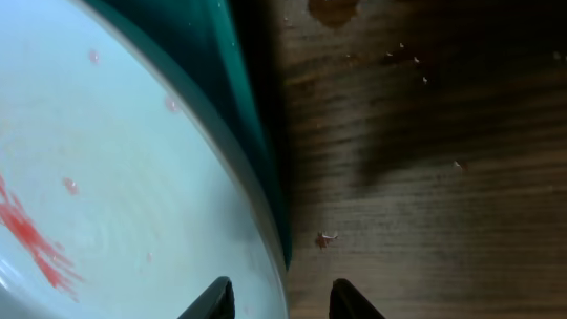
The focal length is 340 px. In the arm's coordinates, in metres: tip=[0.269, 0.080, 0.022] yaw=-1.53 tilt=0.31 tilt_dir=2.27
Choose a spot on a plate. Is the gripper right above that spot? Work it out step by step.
Plate: pixel (109, 209)
Where the gripper would land: (302, 223)
Offset right in the image ≈ -0.069 m
Offset up in the image ≈ 0.002 m
Image right, in the arm's axes = (cos(yaw), sin(yaw)) = (cos(-1.53), sin(-1.53)) = (0.041, -0.999)
Image up, in the arm's axes = (-sin(yaw), cos(yaw)) = (0.999, 0.041)
Move = offset right × image right + offset up × image up = -0.069 × (0.041, -0.999) + 0.002 × (0.999, 0.041) = (-0.001, 0.069) m
Goal = tip + move = (0.269, 0.080) + (-0.001, 0.069) = (0.268, 0.149) m
Distance to move = √((-0.001)² + 0.069²) = 0.069 m
Lined up (within 0.02 m)? 0.069 ≥ 0.02, so no
